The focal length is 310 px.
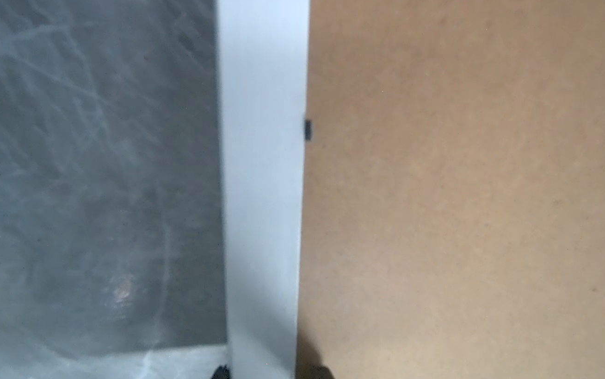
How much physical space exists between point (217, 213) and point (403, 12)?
6.7cm

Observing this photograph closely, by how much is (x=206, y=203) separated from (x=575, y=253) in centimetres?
11.2

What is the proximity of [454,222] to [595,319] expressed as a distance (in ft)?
0.22

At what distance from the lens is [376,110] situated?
78mm

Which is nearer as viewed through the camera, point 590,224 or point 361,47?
point 361,47

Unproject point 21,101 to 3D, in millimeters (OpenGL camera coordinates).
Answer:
(-70, 20, -71)

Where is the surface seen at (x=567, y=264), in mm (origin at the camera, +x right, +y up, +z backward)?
(80, -22, -100)

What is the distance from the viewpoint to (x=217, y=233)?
9.3cm

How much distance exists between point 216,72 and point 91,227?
5.3 cm

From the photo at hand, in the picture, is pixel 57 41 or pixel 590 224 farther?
pixel 590 224

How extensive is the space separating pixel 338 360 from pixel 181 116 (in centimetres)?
8.5

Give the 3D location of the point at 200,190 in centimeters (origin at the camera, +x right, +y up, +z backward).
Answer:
(-3.0, 0.0, -8.9)

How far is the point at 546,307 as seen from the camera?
0.10 m

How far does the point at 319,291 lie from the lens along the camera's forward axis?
91 millimetres

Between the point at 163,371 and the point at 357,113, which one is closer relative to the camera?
the point at 357,113

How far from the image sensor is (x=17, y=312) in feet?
0.27

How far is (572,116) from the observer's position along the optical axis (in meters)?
0.09

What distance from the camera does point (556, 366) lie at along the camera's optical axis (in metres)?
0.11

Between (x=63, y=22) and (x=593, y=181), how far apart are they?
0.470ft

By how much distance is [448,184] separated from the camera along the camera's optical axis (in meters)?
0.09

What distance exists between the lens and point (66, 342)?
3.46 inches
